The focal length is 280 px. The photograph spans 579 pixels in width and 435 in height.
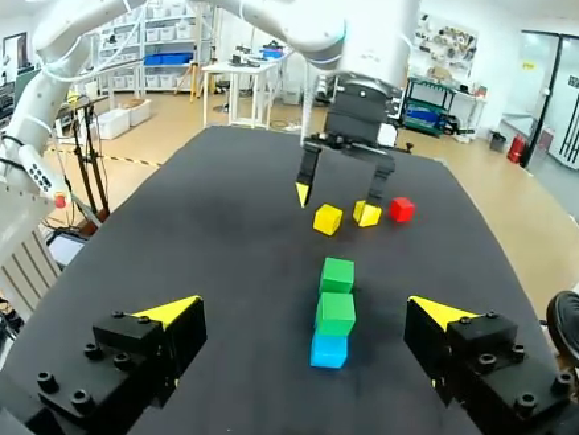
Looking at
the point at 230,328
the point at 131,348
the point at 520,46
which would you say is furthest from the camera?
the point at 520,46

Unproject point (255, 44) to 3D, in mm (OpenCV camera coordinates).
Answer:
(-571, -2624, 3660)

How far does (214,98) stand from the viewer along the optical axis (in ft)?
12.36

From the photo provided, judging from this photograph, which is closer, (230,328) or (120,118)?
(230,328)

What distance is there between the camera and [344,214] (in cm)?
45.8

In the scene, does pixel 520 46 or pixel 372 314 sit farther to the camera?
pixel 520 46

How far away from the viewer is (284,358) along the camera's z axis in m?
0.25

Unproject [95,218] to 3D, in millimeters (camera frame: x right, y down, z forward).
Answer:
(-587, 12, 698)

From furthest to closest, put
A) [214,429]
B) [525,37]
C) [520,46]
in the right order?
[520,46]
[525,37]
[214,429]

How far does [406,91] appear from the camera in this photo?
353.1 centimetres

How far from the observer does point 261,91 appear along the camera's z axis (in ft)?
8.58

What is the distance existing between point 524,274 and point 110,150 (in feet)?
11.87

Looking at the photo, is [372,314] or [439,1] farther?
[439,1]

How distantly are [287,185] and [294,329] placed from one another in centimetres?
29.4

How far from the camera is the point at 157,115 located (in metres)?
3.08

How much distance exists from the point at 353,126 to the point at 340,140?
65 mm

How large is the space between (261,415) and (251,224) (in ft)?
0.89

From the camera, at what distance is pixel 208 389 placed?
213 millimetres

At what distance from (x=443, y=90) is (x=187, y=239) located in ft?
14.59

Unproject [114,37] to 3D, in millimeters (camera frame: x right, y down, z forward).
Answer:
(-2272, -2178, 2439)

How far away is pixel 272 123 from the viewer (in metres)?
3.17

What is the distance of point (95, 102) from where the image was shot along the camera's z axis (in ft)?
3.44

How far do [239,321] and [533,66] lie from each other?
5319 millimetres
